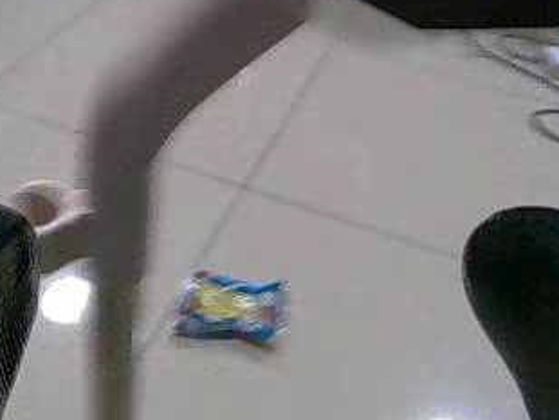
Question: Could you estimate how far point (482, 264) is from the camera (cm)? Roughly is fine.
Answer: 11 cm

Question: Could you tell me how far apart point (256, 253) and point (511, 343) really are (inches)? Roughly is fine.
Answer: 39 in

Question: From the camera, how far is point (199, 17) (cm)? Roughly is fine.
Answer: 11 cm

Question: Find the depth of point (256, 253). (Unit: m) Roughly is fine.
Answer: 1.08 m

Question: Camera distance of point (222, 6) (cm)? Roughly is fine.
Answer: 11 cm

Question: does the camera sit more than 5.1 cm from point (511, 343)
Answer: yep

